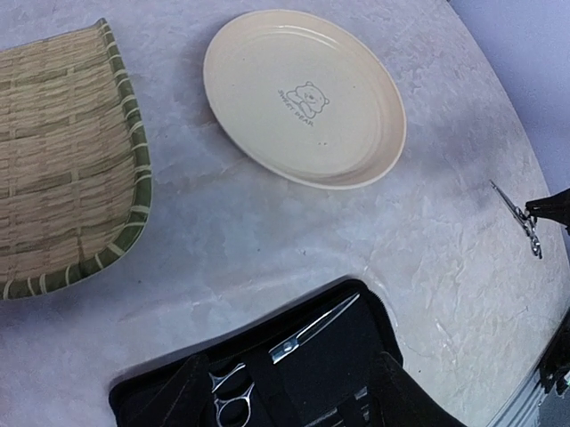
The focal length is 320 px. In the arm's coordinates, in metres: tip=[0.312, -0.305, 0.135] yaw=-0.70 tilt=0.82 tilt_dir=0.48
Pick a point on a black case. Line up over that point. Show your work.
Black case: at (319, 386)
Where the gripper would land: (221, 335)
Offset right in the picture ≈ 0.071 m
Offset up in the picture ≈ -0.044 m
Picture right, in the arm's axes = (cos(yaw), sin(yaw)) = (cos(-0.70), sin(-0.70)) = (0.765, -0.644)
Picture up, in the arm's axes = (-sin(yaw), cos(yaw)) = (0.644, 0.765)
Move = offset right · picture right + offset up · picture up = 0.071 · (0.765, -0.644) + (-0.044) · (0.644, 0.765) = (0.026, -0.079) m
New position = tip + move = (0.312, -0.305) + (0.026, -0.079) = (0.338, -0.384) m
Length of the move = √(0.026² + (-0.079)²) = 0.083 m
Lined up before moving (within 0.02 m)? 0.083 ≥ 0.02, so no
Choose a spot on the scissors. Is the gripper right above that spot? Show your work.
Scissors: at (307, 333)
Where the gripper would land: (221, 335)
Offset right in the picture ≈ 0.061 m
Offset up in the picture ≈ 0.000 m
Picture right, in the arm's axes = (cos(yaw), sin(yaw)) = (cos(-0.70), sin(-0.70)) = (0.765, -0.644)
Picture up, in the arm's axes = (-sin(yaw), cos(yaw)) = (0.644, 0.765)
Move = offset right · picture right + offset up · picture up = 0.061 · (0.765, -0.644) + 0.000 · (0.644, 0.765) = (0.047, -0.039) m
New position = tip + move = (0.312, -0.305) + (0.047, -0.039) = (0.359, -0.344) m
Length of the move = √(0.047² + (-0.039)²) = 0.061 m
Lined up (within 0.02 m)? 0.061 ≥ 0.02, so no
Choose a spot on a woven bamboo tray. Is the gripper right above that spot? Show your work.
Woven bamboo tray: at (76, 160)
Where the gripper would land: (221, 335)
Offset right in the picture ≈ -0.115 m
Offset up in the picture ≈ 0.116 m
Picture right, in the arm's axes = (cos(yaw), sin(yaw)) = (cos(-0.70), sin(-0.70)) = (0.765, -0.644)
Picture up, in the arm's axes = (-sin(yaw), cos(yaw)) = (0.644, 0.765)
Move = offset right · picture right + offset up · picture up = -0.115 · (0.765, -0.644) + 0.116 · (0.644, 0.765) = (-0.013, 0.163) m
New position = tip + move = (0.312, -0.305) + (-0.013, 0.163) = (0.299, -0.142) m
Length of the move = √((-0.013)² + 0.163²) = 0.164 m
Lined up (within 0.02 m)? 0.164 ≥ 0.02, so no
